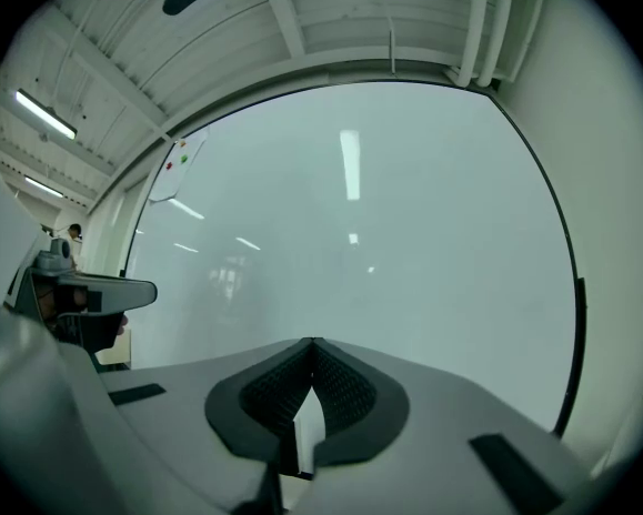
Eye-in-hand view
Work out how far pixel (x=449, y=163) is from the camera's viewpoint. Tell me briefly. Close to 0.232 m.
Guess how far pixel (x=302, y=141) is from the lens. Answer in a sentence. The depth is 0.309 m.
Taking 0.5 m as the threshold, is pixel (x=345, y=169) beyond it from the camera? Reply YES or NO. NO
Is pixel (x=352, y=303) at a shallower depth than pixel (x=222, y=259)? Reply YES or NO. YES
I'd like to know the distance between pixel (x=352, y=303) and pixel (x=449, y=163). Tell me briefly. Straight line: 0.293 m.
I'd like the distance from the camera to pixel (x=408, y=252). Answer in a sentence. It's about 0.215 m away.
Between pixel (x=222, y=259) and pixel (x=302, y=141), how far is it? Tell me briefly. Looks like 0.287 m.
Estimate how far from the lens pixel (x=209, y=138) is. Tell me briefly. About 0.414 m from the camera.
